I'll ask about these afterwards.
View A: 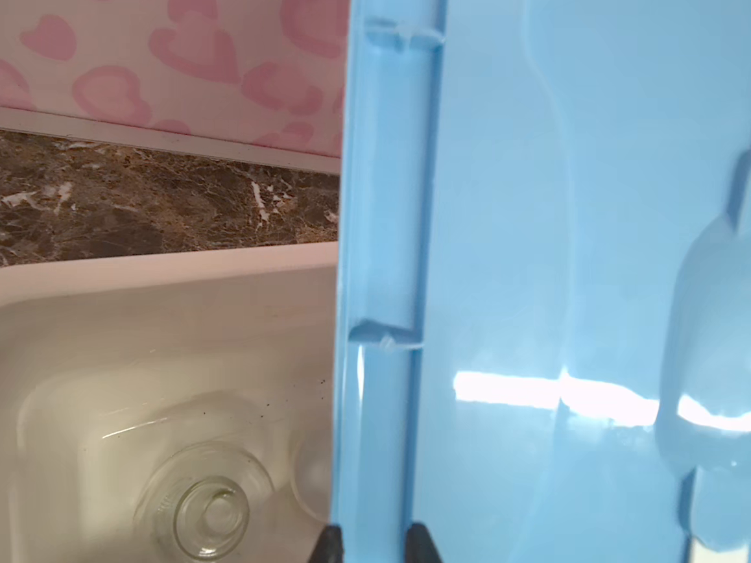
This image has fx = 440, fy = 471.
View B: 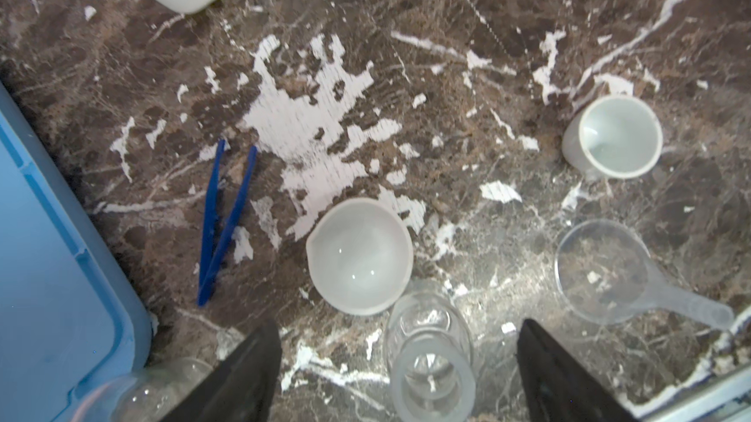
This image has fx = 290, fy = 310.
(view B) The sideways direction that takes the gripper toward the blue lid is left.
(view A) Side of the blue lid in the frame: right.
